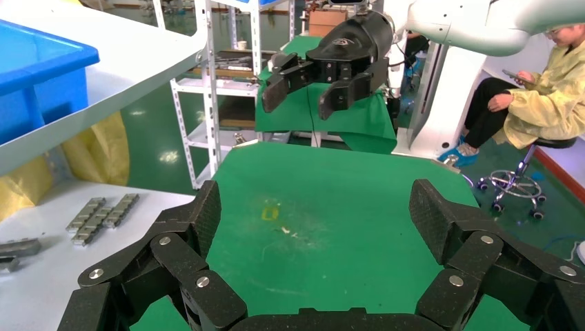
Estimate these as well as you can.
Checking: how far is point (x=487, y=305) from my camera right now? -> ~43.4cm
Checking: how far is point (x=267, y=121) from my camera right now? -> ~132.1cm
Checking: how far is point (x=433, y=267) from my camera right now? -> ~49.1cm
